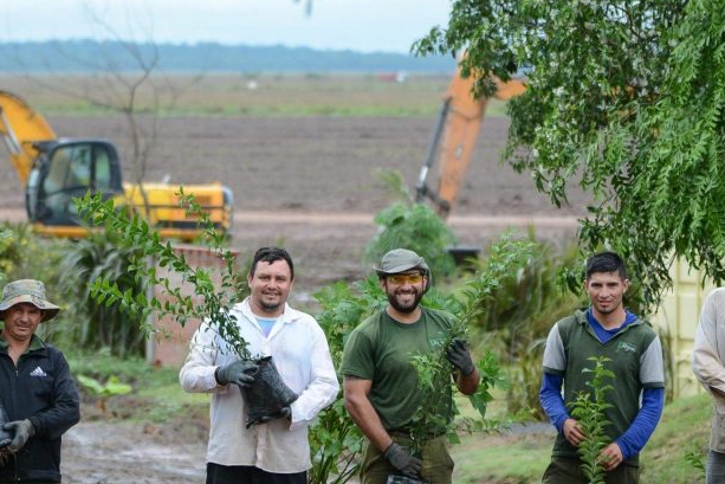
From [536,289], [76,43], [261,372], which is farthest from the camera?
[536,289]

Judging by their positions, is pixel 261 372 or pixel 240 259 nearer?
pixel 261 372

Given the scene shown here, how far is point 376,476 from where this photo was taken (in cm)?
1399

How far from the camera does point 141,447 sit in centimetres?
2890

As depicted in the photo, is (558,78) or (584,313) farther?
(558,78)

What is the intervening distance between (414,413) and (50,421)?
1756mm

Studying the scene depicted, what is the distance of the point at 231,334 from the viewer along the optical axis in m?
13.3

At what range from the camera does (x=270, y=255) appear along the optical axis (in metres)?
13.5

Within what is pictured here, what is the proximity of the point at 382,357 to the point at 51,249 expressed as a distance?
2587 cm

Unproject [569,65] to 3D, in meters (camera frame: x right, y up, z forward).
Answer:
(1.20, 1.02, 17.76)

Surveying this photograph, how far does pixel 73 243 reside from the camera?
38243 mm

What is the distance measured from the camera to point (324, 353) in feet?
45.0

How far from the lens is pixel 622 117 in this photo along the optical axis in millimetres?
17282

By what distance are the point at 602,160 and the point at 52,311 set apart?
4180mm

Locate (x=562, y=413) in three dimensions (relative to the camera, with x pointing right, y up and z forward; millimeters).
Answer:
(910, -780, 13902)

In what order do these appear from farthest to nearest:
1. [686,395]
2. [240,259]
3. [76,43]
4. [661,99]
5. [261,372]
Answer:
1. [240,259]
2. [686,395]
3. [661,99]
4. [261,372]
5. [76,43]

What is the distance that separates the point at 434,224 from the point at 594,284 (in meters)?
21.7

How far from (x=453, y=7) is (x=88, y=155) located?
2898 centimetres

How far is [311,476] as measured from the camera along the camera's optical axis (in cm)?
1617

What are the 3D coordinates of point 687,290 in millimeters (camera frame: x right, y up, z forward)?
(2854, -426, 26843)

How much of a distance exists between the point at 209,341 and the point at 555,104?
5008 mm

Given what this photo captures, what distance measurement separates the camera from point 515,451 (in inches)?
1050
